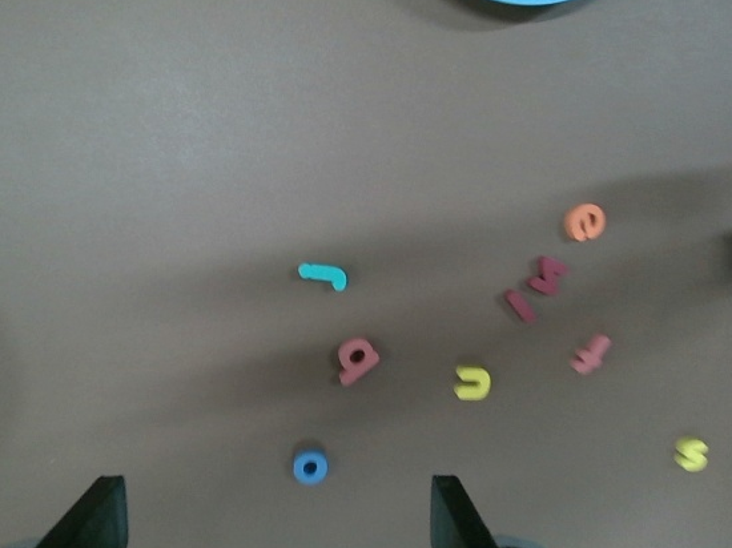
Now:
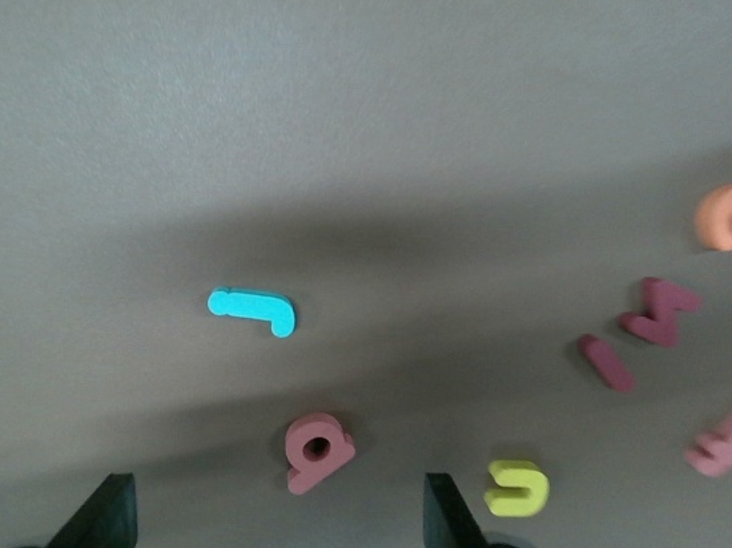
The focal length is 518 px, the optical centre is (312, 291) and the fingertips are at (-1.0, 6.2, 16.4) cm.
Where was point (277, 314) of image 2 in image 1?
[336, 277]
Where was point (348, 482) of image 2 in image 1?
[374, 379]
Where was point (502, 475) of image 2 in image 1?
[463, 373]
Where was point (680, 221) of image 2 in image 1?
[555, 225]
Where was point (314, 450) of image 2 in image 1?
[355, 358]
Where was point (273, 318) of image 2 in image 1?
[334, 279]
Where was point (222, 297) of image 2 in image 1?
[307, 267]
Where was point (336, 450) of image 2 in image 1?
[368, 358]
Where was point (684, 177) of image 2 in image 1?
[556, 201]
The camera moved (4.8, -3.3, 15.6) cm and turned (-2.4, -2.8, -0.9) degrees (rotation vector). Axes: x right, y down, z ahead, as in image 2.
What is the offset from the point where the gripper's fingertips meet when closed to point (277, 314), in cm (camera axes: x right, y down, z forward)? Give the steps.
In image 1: (336, 277)
Lens distortion: small
With the camera's turn undone = (336, 277) rotated by (2.4, 2.8, 0.9) degrees = (362, 256)
Disparity in x = 362 - 277 = 85 px
Pixels from centre = 362 - 312 = 50 px
Depth = (focal length × move right - pixels from centre × move ahead) / disparity = (518 × 4.8 - 50 × 15.6) / 85 = (2486.4 - 780) / 85 = 1706.4 / 85 = 20.1 cm
Right of the camera = (x - centre x) × depth / focal length = (277 - 312) × 20.1 / 518 = -1.4 cm
Down from the camera = (y - centre y) × depth / focal length = (314 - 291) × 20.1 / 518 = 0.9 cm
From the fingertips = (right, down, depth) - fingertips = (-1.4, 0.9, 20.1) - (-1.0, 6.2, 16.4) = (-0.4, -5.3, 3.7) cm
Between the fingers? no
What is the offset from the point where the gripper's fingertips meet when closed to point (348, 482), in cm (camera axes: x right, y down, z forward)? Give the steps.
In image 1: (374, 379)
Lens distortion: small
With the camera's turn undone = (374, 379) rotated by (2.4, 2.8, 0.9) degrees = (398, 359)
Disparity in y = 359 - 482 = -123 px
Pixels from centre = 359 - 291 = 68 px
Depth = (focal length × move down - pixels from centre × move ahead) / disparity = (518 × (-3.3) - 68 × 15.6) / (-123) = (-1709.4 - 1060.8) / (-123) = -2770.2 / (-123) = 22.5 cm
Right of the camera = (x - centre x) × depth / focal length = (348 - 312) × 22.5 / 518 = 1.6 cm
Down from the camera = (y - centre y) × depth / focal length = (482 - 291) × 22.5 / 518 = 8.3 cm
From the fingertips = (right, down, depth) - fingertips = (1.6, 8.3, 22.5) - (-1.0, 6.2, 16.4) = (2.6, 2.1, 6.1) cm
Between the fingers? no
